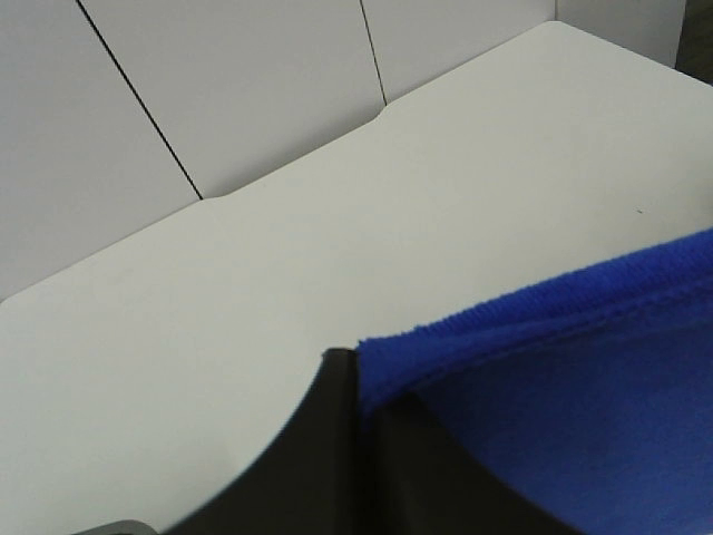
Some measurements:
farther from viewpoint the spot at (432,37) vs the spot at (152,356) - The spot at (432,37).
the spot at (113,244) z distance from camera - 96.9 cm.
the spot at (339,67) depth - 98.1 cm.
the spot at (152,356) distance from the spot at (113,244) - 28.1 cm.
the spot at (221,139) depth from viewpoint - 94.8 cm.
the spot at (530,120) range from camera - 92.6 cm.
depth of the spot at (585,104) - 91.9 cm.
